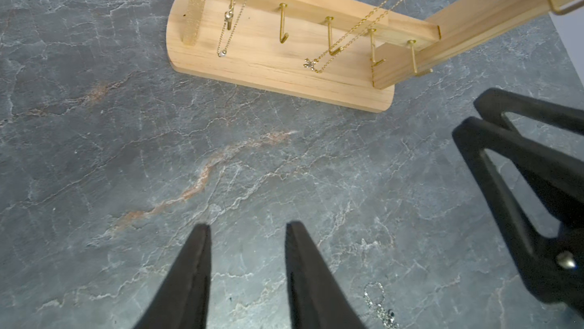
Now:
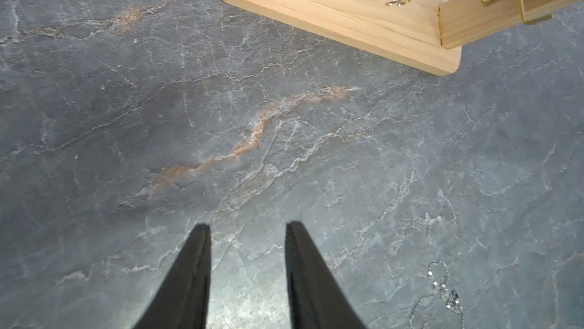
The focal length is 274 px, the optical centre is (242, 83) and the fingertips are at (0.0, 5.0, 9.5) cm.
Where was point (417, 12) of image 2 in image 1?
[350, 59]
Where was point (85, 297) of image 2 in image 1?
[59, 320]
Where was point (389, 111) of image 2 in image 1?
[326, 149]
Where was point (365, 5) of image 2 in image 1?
[298, 60]
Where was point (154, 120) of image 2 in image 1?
[116, 174]
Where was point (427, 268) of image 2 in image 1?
[363, 289]
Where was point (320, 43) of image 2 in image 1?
[261, 96]
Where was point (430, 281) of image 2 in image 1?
[365, 301]
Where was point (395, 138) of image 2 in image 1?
[331, 172]
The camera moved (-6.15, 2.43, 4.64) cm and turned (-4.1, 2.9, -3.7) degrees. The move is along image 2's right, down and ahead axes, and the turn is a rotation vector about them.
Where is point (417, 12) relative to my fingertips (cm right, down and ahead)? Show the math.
Match in image 1: (350, 59)
Lens distortion: small
With the camera's turn undone = (350, 59) rotated by (4.1, -2.9, 3.7) degrees = (337, 46)
Shift in x = 337 - 417 = -80 px
Pixels from centre = 337 - 242 = 95 px
Depth = (focal length * move right - pixels from centre * move ahead) / shift = (274 * (-6.15) - 95 * 4.64) / (-80) = (-1685.1 - 440.8) / (-80) = -2125.9 / (-80) = 26.6 cm
Right of the camera ≈ 17.0 cm
Down from the camera ≈ -6.5 cm
Offset = (right, down, depth) - fingertips = (17.0, -6.5, 26.6) - (0.0, 5.0, 9.5) = (17.0, -11.5, 17.1) cm
Between the fingers? no
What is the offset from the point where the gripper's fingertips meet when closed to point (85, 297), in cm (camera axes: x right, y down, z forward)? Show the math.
Match in image 1: (59, 320)
Lens distortion: small
With the camera's turn undone = (59, 320) rotated by (4.1, -2.9, 3.7) degrees = (35, 283)
Shift in x = 35 - 85 = -50 px
Pixels from centre = 35 - 242 = -207 px
Depth = (focal length * move right - pixels from centre * move ahead) / shift = (274 * (-6.15) - (-207) * 4.64) / (-50) = (-1685.1 - (-960.48)) / (-50) = -724.62 / (-50) = 14.5 cm
Right of the camera ≈ -8.3 cm
Down from the camera ≈ 10.6 cm
Offset = (right, down, depth) - fingertips = (-8.3, 10.6, 14.5) - (0.0, 5.0, 9.5) = (-8.3, 5.6, 5.0) cm
Between the fingers? no
